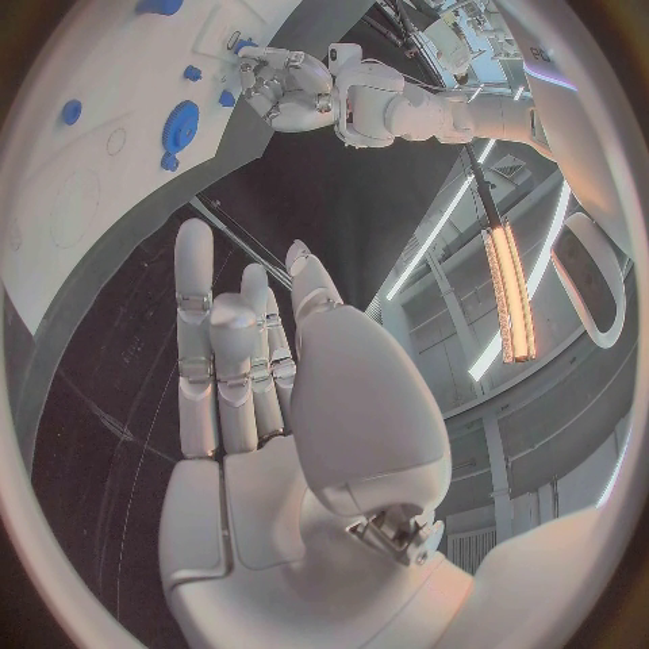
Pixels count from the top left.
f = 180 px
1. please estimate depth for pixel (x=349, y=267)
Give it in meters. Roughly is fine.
about 1.36 m
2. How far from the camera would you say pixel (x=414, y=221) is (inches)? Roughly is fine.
about 50 in
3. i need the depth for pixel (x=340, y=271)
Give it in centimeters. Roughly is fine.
about 135 cm
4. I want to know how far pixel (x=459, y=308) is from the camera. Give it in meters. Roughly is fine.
about 1.88 m
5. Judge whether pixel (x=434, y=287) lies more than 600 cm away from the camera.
nope
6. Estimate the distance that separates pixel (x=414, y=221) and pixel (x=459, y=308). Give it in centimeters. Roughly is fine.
about 126 cm
